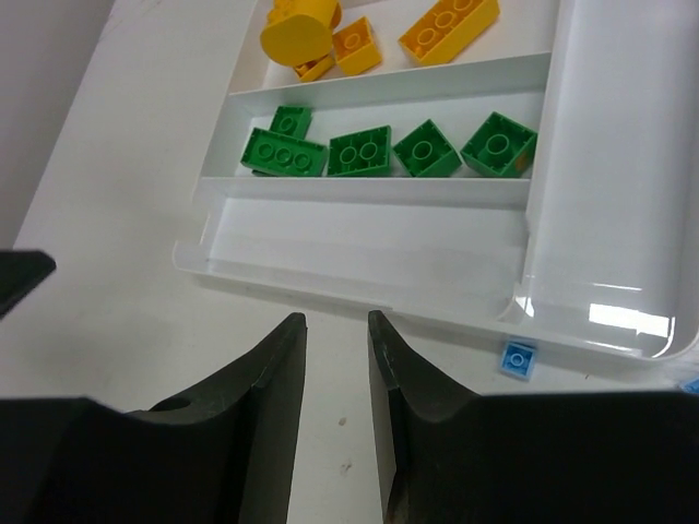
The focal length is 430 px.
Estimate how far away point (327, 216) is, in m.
0.324
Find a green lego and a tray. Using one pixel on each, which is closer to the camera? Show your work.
Green lego: pixel (426, 153), depth ≈ 28.2 cm
Tray: pixel (571, 259), depth ≈ 23.7 cm
Comparison: 23.7 < 28.2
Answer: tray
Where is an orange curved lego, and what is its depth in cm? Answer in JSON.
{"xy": [297, 33], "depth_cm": 32.0}
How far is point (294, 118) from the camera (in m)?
0.352
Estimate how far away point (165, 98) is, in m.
0.481
